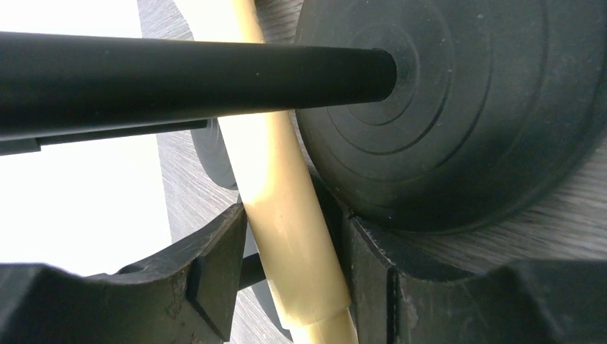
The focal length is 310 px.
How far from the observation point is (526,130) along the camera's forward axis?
74mm

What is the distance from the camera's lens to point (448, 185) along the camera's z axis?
9.3cm

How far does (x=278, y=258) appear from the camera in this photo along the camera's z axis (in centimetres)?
12.1

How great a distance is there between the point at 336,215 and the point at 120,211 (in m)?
0.484

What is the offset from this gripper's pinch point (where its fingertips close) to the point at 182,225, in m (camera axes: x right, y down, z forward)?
(-0.154, 0.049, 0.267)

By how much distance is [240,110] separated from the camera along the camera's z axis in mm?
70

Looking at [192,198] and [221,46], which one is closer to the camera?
[221,46]

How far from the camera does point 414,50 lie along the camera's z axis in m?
0.091

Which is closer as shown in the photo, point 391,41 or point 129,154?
point 391,41

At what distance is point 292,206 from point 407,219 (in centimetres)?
4.3

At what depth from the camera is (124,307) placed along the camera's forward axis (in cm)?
4.8

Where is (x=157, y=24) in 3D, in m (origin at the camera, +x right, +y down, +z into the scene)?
(-0.161, -0.171, 0.348)

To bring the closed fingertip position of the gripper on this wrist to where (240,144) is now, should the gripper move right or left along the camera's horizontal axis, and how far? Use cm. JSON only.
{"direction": "left", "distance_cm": 2.0}

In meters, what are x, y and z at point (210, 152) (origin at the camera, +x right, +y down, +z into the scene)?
(-0.067, -0.018, 0.233)

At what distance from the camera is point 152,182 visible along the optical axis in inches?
20.64

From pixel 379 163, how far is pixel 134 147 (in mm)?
491

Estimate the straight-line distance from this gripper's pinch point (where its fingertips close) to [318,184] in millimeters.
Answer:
19

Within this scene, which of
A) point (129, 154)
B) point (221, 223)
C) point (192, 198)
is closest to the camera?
point (221, 223)

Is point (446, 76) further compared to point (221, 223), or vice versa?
point (221, 223)

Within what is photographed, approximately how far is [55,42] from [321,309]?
4.41 inches

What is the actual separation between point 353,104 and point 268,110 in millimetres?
47

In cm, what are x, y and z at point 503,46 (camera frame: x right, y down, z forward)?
(4.9, -3.1, 7.3)

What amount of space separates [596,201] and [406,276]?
0.184ft

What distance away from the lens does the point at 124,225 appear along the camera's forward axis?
52.1 cm

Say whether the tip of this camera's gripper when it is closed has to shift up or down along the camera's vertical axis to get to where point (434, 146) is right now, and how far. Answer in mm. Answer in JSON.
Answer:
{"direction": "up", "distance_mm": 27}

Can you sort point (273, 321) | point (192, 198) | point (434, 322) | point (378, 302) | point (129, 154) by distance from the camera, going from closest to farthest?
point (434, 322) < point (378, 302) < point (273, 321) < point (192, 198) < point (129, 154)

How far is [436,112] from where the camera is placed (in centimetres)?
8.9
